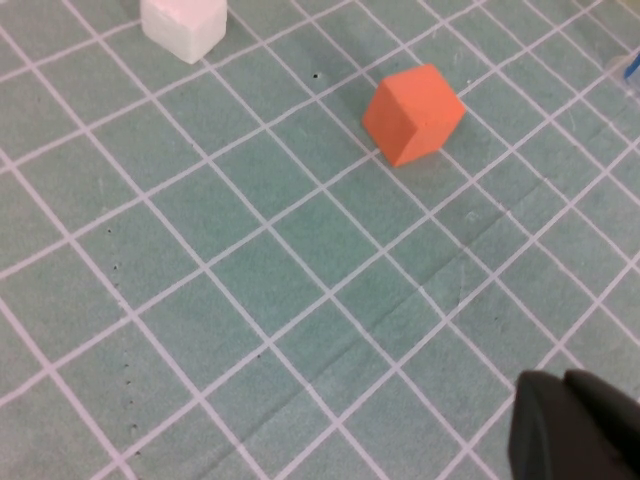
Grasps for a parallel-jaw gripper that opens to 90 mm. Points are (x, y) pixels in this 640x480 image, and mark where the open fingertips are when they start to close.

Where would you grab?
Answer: [[372, 88], [434, 172]]

